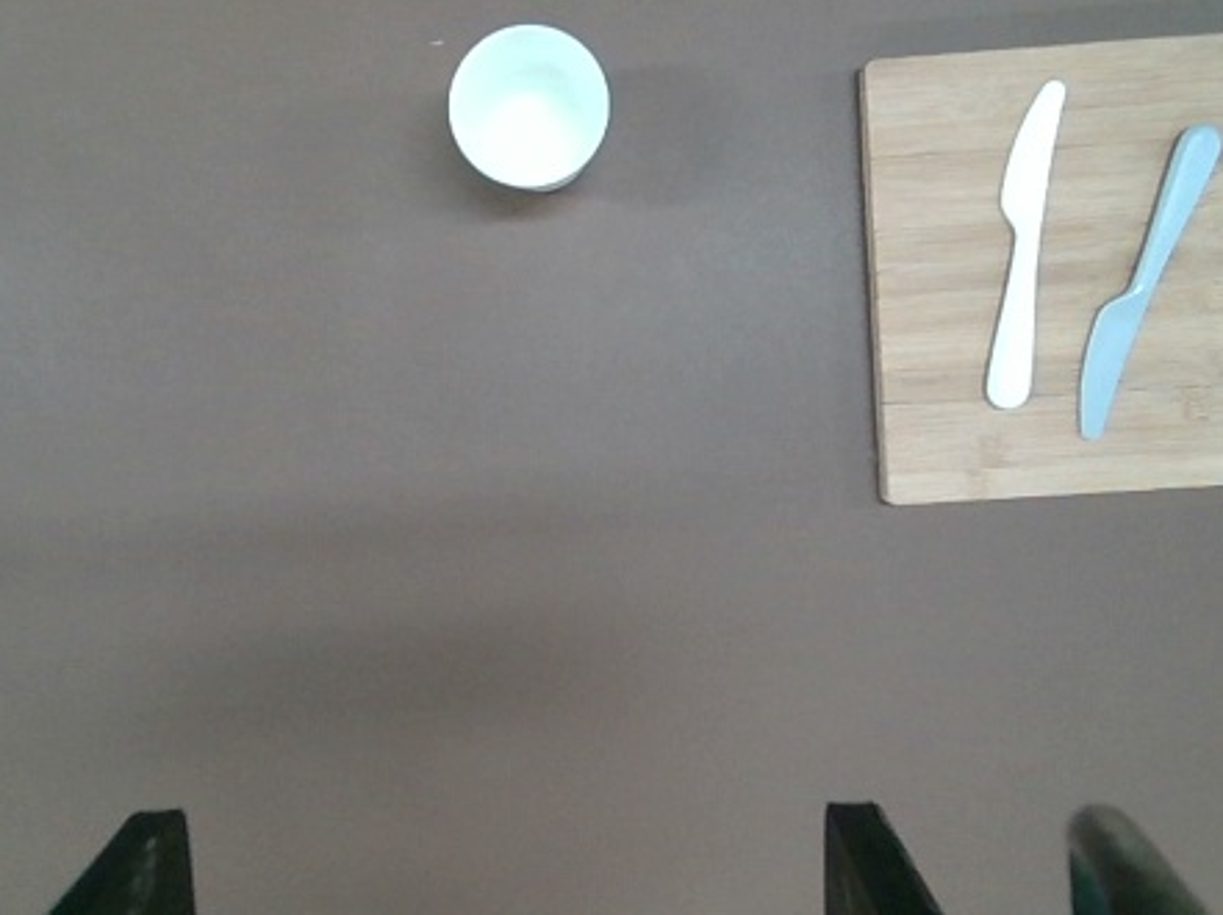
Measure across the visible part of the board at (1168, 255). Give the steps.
True span ≈ 23.7 cm
Edge pixels: (1155, 40), (1182, 485)
Span in the image = sqrt((1182 - 1155)^2 + (485 - 40)^2) = 446 px
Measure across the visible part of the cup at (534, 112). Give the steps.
True span ≈ 7.8 cm
Edge pixels: (471, 49), (587, 165)
Span in the image = sqrt((587 - 471)^2 + (165 - 49)^2) = 164 px
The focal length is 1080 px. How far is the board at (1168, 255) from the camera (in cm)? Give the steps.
Depth = focal length * true span / span in the image = 1080 * 23.7 / 446 = 57.4 cm
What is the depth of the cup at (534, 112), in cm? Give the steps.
Depth = focal length * true span / span in the image = 1080 * 7.8 / 164 = 51.4 cm
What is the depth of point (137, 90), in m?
0.598
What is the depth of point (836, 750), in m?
0.603
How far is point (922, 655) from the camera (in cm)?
59.8
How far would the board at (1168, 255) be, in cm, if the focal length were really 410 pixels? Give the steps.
Depth = focal length * true span / span in the image = 410 * 23.7 / 446 = 21.8 cm
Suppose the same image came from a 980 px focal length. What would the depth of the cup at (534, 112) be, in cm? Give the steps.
Depth = focal length * true span / span in the image = 980 * 7.8 / 164 = 46.6 cm
